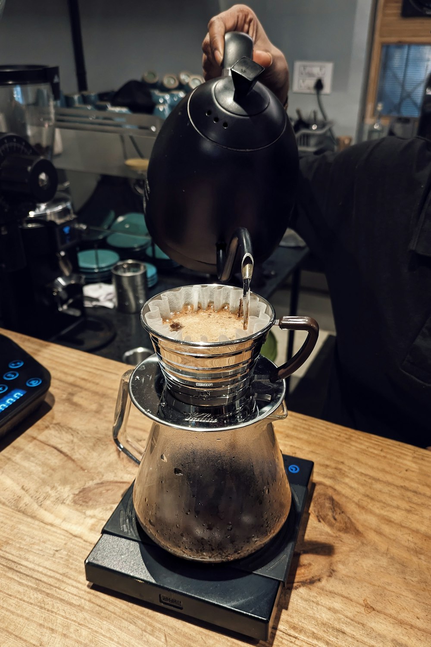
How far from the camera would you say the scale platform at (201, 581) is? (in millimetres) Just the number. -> 573
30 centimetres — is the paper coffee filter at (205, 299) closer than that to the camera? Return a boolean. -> false
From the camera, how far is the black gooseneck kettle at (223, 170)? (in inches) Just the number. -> 25.0
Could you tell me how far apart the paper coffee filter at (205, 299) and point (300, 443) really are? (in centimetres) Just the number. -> 23.7
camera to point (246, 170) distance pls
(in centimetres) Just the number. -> 63.8
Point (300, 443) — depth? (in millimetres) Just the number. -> 759
